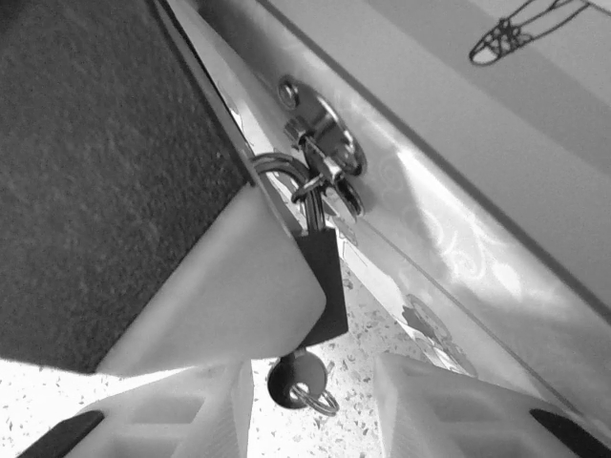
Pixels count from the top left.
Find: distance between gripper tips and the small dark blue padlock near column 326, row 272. 2.7 centimeters
